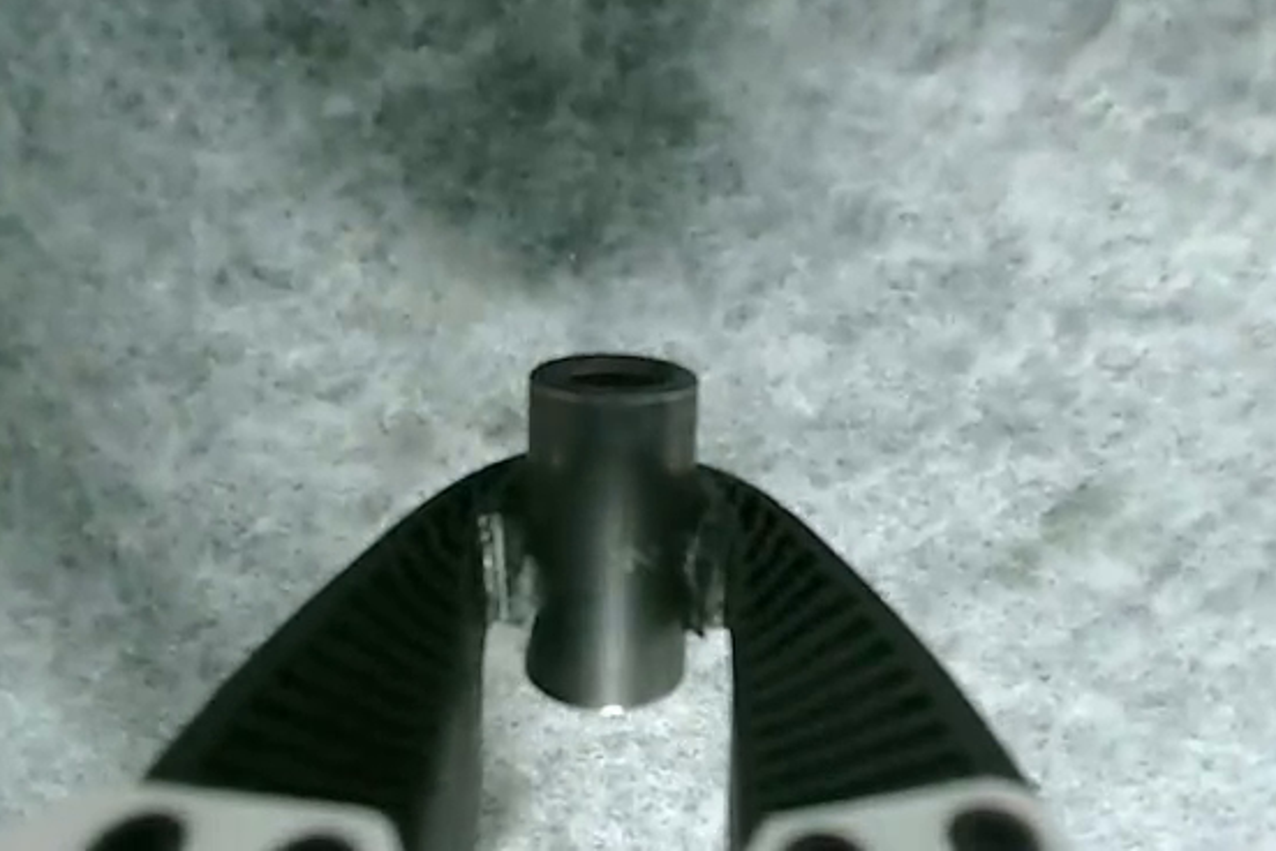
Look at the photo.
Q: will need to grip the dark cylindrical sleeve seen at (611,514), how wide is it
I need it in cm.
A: 1.7 cm
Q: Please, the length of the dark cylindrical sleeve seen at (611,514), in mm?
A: 37 mm
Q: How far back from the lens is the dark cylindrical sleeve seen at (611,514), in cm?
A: 10.8 cm
